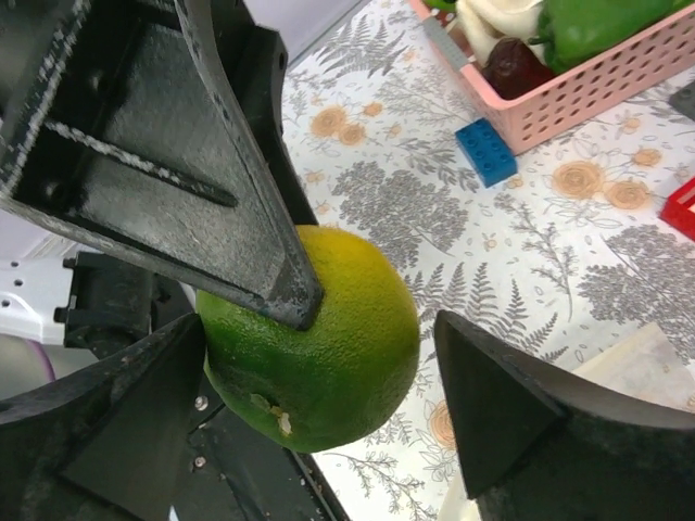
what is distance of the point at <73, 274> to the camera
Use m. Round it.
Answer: 0.38m.
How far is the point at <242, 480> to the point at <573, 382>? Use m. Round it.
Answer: 0.39m.
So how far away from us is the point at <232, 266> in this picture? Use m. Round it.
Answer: 0.12m.
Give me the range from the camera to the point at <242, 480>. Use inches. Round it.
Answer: 16in.
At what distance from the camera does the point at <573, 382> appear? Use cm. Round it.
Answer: 9cm.
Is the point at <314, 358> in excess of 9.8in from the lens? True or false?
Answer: False.
